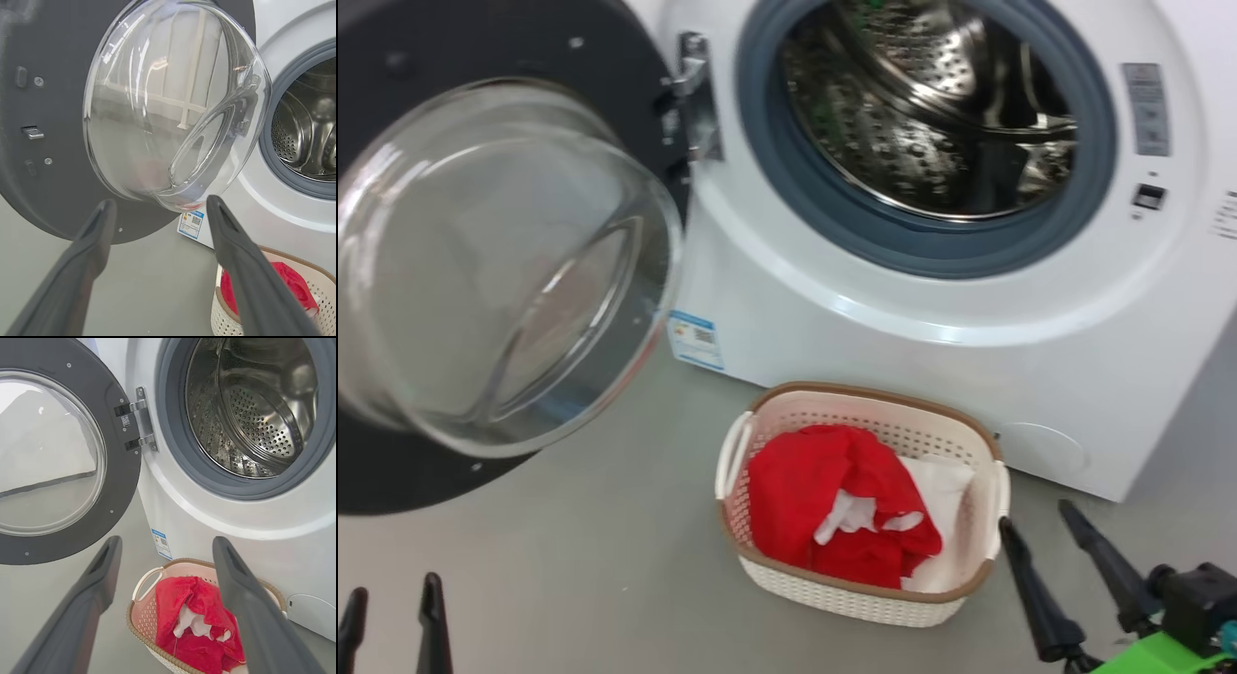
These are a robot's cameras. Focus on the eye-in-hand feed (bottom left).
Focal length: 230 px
(1) Is the clothes seen at (195, 613) out past 970 mm from the camera? Answer yes or no.
Solution: No.
(2) Is the spot at (160, 414) out past 300 mm from the camera? Answer yes or no.
Solution: Yes.
(3) Is the spot at (281, 408) out past 300 mm from the camera? Answer yes or no.
Solution: Yes.
(4) Is the spot at (8, 508) out past 200 mm from the camera? Answer yes or no.
Solution: Yes.
